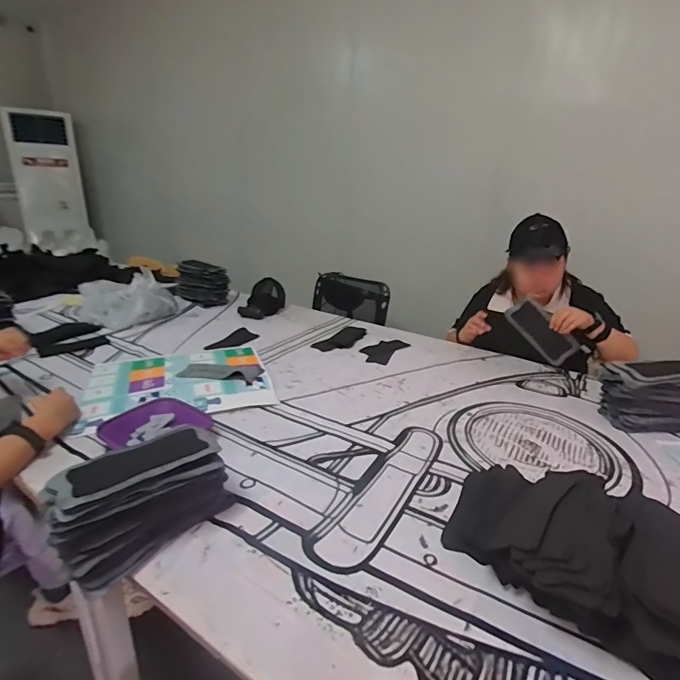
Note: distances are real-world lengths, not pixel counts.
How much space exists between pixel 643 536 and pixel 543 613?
0.560 feet

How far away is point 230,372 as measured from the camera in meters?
1.22

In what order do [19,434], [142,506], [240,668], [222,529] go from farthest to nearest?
[19,434]
[222,529]
[142,506]
[240,668]

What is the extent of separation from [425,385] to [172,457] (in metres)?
0.74

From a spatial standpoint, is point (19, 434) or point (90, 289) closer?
point (19, 434)

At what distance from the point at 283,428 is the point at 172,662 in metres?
0.80

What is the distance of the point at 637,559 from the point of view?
534mm

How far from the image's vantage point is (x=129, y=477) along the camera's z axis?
62.8 centimetres

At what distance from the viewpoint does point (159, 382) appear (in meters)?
1.20

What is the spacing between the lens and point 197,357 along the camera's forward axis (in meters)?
1.34

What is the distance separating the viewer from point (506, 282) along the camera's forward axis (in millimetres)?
1617

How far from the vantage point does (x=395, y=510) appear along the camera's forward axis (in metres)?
0.75

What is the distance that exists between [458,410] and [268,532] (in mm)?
585

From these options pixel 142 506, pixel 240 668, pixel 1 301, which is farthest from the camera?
pixel 1 301

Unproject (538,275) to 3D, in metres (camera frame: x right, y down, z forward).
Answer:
(0.701, -0.229, 1.498)

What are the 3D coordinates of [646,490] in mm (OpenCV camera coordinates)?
(601, 295, 829)

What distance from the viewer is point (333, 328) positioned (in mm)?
1644

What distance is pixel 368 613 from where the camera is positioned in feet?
1.88

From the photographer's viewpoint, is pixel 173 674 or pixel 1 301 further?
pixel 1 301

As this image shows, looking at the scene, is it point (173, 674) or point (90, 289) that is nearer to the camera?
point (173, 674)

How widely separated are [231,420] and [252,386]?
144mm

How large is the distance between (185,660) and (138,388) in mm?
774

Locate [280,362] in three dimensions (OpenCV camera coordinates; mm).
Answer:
(-186, 71, 1326)
